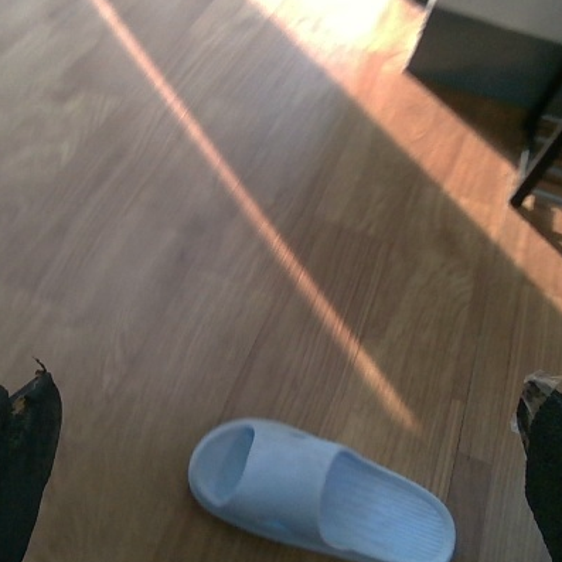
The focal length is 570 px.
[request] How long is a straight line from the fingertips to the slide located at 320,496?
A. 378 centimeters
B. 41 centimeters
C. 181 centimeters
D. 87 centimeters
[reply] B
